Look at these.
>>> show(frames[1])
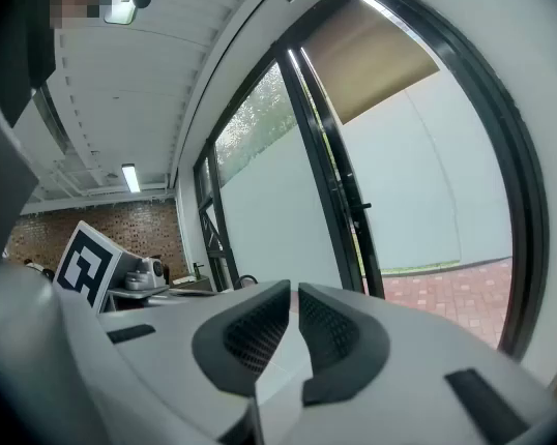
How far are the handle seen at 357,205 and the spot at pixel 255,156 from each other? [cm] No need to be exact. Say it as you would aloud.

ninety-four centimetres

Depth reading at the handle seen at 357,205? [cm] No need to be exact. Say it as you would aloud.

sixty-nine centimetres

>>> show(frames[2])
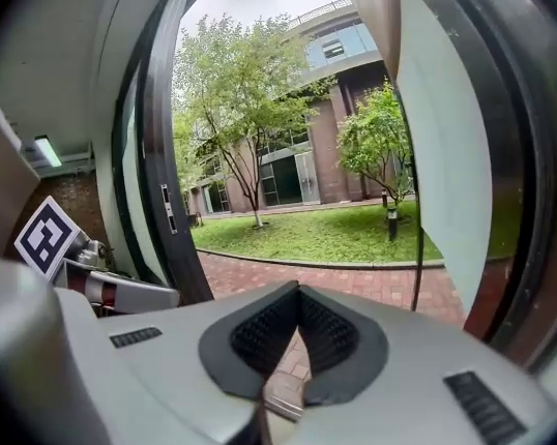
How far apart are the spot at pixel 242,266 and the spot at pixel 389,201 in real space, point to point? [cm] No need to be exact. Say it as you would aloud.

four hundred sixty-three centimetres

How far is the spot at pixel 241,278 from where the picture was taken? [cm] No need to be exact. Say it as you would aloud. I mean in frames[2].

two hundred twenty-four centimetres

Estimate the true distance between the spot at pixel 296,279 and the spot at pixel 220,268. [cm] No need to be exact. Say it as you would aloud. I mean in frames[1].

one hundred eighty-seven centimetres

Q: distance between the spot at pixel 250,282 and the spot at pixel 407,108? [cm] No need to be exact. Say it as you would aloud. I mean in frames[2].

two hundred thirty-five centimetres

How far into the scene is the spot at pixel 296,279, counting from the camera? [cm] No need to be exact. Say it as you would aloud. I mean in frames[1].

one hundred sixteen centimetres

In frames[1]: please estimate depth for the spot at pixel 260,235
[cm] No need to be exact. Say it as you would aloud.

one hundred forty-one centimetres

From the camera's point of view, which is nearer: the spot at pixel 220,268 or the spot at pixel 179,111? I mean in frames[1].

the spot at pixel 179,111

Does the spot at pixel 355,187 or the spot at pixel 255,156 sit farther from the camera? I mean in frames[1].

the spot at pixel 255,156

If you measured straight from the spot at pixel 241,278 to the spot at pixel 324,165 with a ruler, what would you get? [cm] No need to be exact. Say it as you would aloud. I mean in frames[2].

six hundred four centimetres

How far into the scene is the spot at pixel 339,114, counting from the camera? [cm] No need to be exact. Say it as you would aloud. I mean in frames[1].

sixty-six centimetres

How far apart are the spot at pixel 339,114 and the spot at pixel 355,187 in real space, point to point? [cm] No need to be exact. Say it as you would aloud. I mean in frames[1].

forty centimetres

